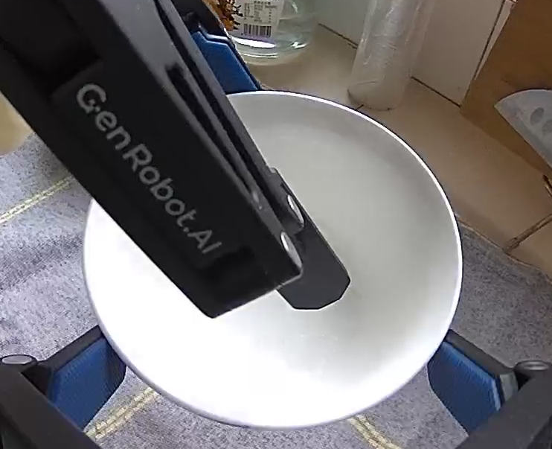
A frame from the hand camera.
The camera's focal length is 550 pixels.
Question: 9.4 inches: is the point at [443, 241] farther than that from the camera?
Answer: nope

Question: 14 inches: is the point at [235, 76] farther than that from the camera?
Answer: nope

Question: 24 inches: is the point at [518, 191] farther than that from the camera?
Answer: nope

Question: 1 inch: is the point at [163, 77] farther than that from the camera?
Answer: yep

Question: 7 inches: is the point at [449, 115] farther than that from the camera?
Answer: yep

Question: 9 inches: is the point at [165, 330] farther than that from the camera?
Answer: nope

